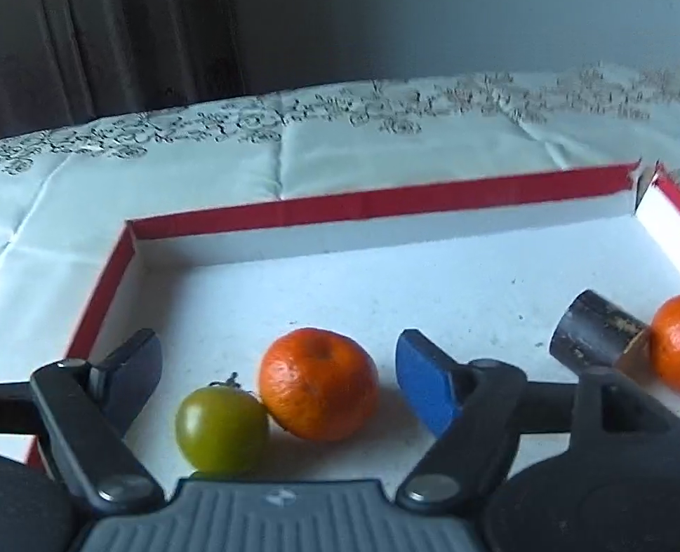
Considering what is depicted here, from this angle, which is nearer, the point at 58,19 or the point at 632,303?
the point at 632,303

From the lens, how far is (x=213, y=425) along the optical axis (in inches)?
6.88

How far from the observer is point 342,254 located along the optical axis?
29.2 centimetres

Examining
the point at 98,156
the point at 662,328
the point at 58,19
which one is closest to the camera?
the point at 662,328

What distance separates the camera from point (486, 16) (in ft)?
3.174

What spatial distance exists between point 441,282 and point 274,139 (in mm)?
219

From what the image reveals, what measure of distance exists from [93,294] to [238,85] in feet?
3.662

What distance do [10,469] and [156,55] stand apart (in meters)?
1.125

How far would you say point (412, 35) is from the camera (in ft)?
3.412

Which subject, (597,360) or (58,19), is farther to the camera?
(58,19)

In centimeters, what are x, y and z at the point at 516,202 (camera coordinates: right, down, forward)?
(10.2, -4.0, 28.9)

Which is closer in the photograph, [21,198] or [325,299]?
[325,299]

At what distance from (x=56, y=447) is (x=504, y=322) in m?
0.212

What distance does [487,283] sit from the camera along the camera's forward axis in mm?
266

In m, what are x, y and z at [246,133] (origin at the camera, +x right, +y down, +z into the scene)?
(-0.080, -0.123, 0.438)

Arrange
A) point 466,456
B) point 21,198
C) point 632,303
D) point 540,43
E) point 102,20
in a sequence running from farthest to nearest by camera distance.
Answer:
point 540,43
point 102,20
point 21,198
point 632,303
point 466,456

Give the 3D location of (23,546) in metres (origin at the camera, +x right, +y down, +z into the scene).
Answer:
(-0.036, 0.034, 0.048)

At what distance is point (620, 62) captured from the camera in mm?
930

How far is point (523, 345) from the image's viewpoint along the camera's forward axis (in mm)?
232

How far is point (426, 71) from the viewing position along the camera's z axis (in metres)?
1.083

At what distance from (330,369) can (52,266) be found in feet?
0.710

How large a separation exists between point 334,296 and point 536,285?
0.348 ft

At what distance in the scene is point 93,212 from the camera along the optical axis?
1.152 ft
